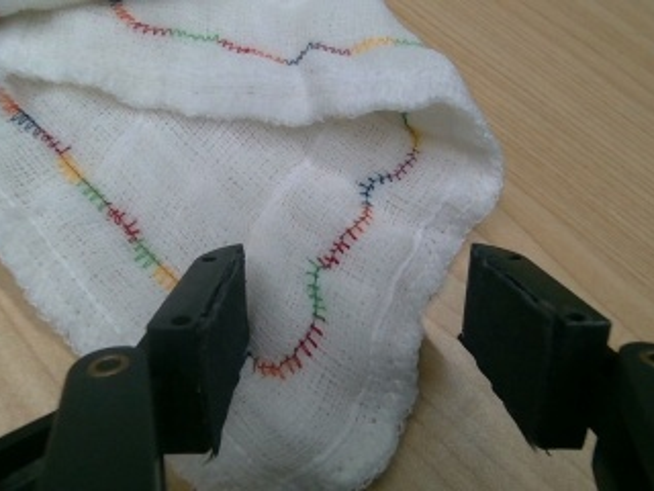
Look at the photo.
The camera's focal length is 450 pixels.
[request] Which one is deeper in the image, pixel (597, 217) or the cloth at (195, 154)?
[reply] pixel (597, 217)
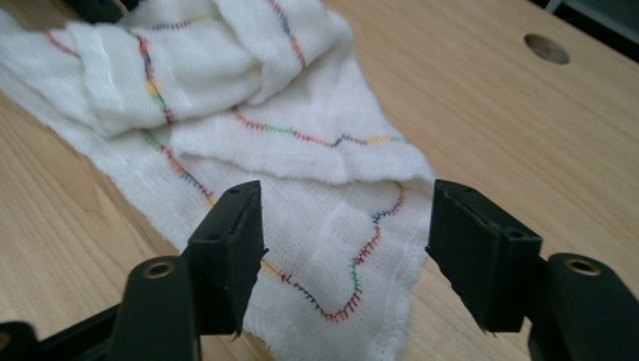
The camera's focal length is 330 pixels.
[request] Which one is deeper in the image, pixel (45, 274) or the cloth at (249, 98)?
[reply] the cloth at (249, 98)
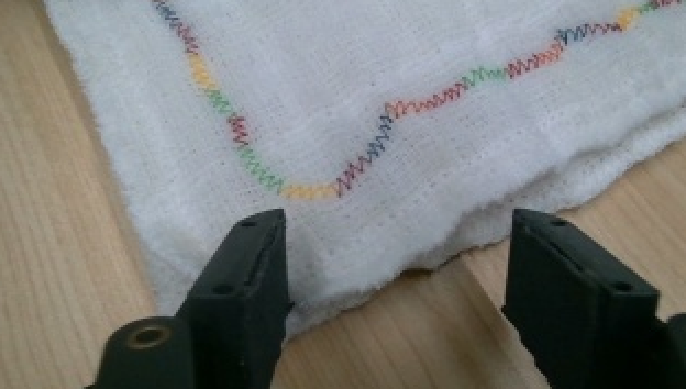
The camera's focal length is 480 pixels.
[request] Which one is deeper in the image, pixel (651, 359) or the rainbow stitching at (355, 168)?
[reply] the rainbow stitching at (355, 168)
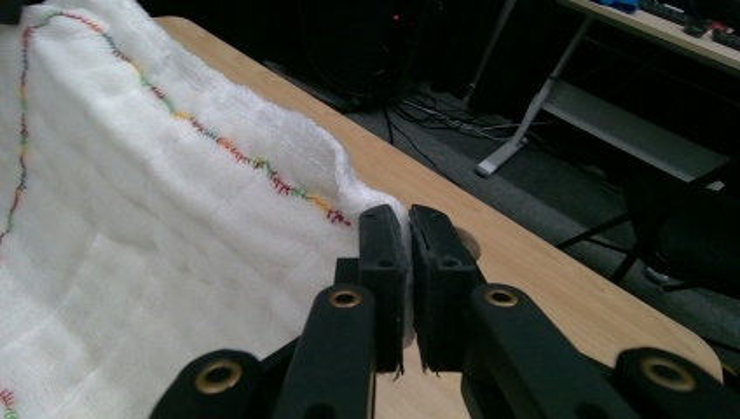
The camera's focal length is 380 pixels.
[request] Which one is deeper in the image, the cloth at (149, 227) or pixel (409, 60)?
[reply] pixel (409, 60)
